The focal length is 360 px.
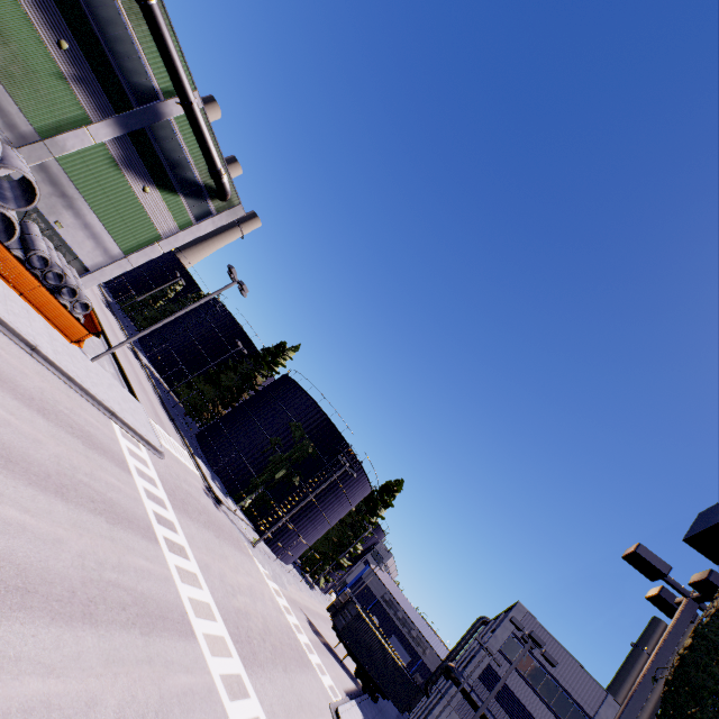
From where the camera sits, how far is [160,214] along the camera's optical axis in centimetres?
2731

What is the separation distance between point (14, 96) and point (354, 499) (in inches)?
1635

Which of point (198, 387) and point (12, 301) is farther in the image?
point (198, 387)

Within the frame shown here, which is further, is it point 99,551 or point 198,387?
point 198,387

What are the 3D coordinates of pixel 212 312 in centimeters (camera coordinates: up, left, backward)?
(671, 2110, -5175)

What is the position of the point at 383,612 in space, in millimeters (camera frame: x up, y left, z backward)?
(-52191, -4976, -74062)

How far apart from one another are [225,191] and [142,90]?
734 centimetres

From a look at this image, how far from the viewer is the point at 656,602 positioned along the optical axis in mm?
8117

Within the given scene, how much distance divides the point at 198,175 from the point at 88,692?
30.0 metres

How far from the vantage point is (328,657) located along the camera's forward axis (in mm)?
28078

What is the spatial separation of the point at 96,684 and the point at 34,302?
57.9ft

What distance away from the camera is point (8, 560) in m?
7.19

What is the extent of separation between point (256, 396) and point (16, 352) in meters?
29.4

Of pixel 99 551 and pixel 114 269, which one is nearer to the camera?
pixel 99 551

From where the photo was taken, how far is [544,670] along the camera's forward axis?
29844 mm

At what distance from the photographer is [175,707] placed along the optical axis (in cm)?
878

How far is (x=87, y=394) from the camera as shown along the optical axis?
1731 cm

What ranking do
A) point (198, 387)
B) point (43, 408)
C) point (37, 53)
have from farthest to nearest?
point (198, 387), point (37, 53), point (43, 408)

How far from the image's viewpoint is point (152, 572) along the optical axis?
12.0 metres

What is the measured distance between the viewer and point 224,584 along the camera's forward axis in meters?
17.5

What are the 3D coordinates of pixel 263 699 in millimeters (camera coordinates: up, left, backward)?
(-12577, 3555, -13305)

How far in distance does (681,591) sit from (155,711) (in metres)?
11.6

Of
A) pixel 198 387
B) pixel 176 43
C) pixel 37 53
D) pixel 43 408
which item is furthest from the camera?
pixel 198 387
